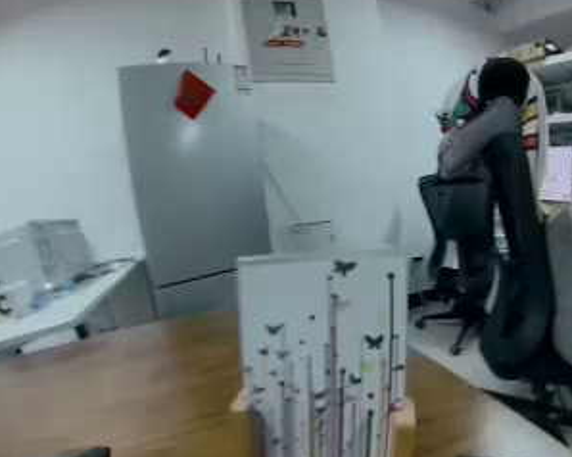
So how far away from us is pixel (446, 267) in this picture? Relative to the camera, pixel (446, 267) sits at a depth of 1.62 m.
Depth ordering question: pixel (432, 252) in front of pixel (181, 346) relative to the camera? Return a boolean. false
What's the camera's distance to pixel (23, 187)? From the lens, pixel (23, 187) is about 1.38 m away.
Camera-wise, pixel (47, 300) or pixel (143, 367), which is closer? Depth-wise, of pixel (47, 300) and pixel (143, 367), the nearer is pixel (143, 367).
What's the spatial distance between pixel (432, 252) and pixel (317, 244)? Measured in 3D, the distance from pixel (432, 252) to pixel (317, 244) is 0.76 m.
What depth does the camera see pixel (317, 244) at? Pixel (317, 244) has a depth from the camera of 1.73 m.
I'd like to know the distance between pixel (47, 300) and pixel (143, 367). The real-world distance between pixel (47, 300) and pixel (143, 367) is approximately 0.66 m.
